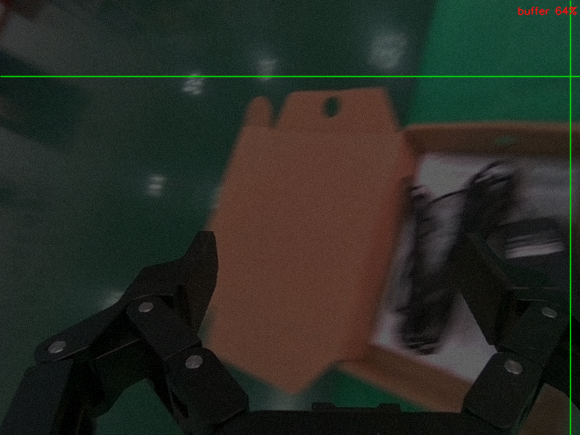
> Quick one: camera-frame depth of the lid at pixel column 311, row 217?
455 mm
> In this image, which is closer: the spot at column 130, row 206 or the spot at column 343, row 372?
The spot at column 343, row 372
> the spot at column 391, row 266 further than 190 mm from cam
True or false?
True
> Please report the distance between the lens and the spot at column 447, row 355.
332 mm
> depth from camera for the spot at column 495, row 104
370 mm
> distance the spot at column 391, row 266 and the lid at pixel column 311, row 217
111 mm
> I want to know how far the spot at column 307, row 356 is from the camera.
395 mm
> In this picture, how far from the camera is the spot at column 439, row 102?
409 mm
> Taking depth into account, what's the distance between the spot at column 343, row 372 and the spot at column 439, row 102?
297 mm
